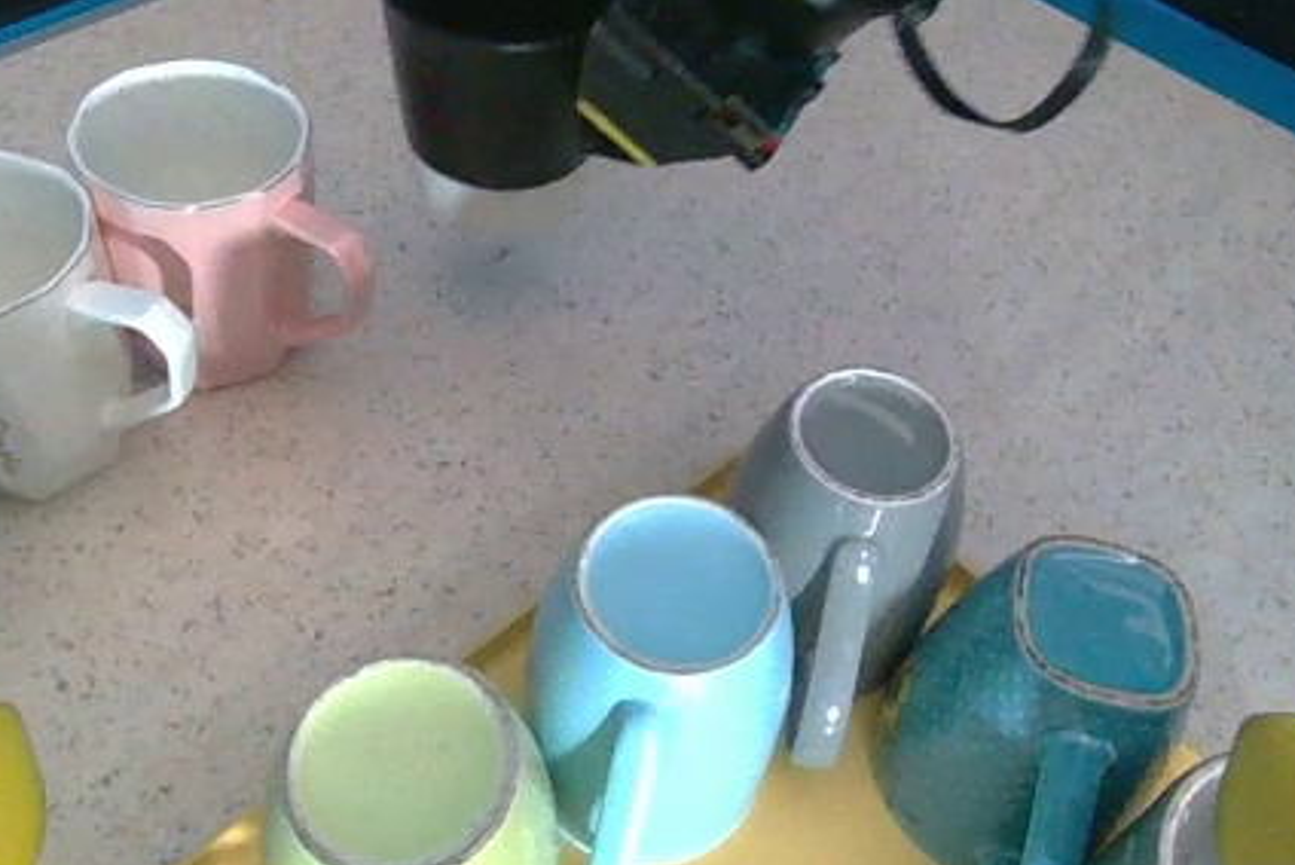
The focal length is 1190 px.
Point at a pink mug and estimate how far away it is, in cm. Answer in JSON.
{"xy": [190, 148], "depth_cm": 44.7}
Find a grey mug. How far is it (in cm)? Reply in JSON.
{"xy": [847, 478], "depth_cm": 34.7}
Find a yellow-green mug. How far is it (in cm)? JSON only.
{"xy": [407, 829], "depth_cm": 27.1}
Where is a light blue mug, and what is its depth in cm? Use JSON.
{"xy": [658, 667], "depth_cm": 30.0}
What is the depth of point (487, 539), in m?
0.446
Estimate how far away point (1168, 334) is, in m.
0.538
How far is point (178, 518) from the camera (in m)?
0.444
